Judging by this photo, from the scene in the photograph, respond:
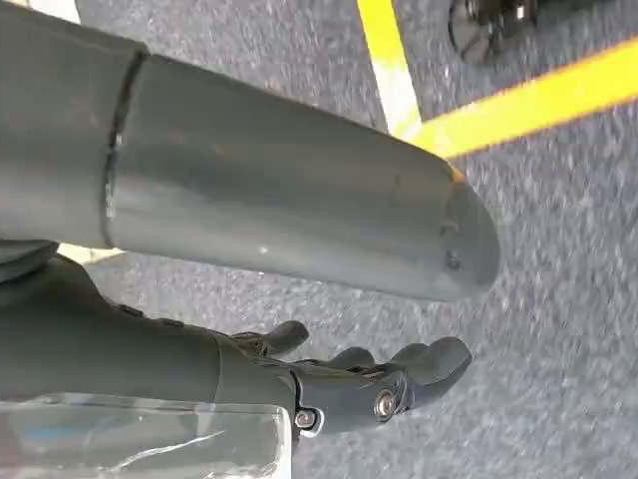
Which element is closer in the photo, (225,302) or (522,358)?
(522,358)

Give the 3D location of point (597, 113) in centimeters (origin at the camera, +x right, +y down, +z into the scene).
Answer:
(33.2, -15.1, 48.7)

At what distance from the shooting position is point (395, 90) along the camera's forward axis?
0.665 meters

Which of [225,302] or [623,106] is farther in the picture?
[225,302]

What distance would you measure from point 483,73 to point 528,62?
5.9 cm

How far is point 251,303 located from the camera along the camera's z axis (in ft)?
3.314

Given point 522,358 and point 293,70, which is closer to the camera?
point 522,358

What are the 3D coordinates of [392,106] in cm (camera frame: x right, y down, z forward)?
(11.6, -21.0, 67.4)

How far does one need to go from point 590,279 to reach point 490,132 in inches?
9.24

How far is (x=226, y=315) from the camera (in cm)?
108.5

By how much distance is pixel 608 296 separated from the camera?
513mm

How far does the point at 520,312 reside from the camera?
1.947 ft

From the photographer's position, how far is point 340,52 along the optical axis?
721 millimetres

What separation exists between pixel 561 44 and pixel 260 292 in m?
0.732

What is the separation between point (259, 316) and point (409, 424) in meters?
0.414

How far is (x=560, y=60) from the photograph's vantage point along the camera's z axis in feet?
1.650

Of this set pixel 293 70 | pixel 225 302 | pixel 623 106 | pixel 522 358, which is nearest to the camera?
pixel 623 106

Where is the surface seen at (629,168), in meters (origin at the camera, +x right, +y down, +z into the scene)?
(0.363, -0.084, 0.475)

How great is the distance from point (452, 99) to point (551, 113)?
5.48 inches

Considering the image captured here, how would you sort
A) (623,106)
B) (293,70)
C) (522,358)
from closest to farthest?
(623,106)
(522,358)
(293,70)

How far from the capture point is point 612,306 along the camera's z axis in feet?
1.680

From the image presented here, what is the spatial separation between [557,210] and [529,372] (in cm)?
24.0

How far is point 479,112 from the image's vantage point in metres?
0.582
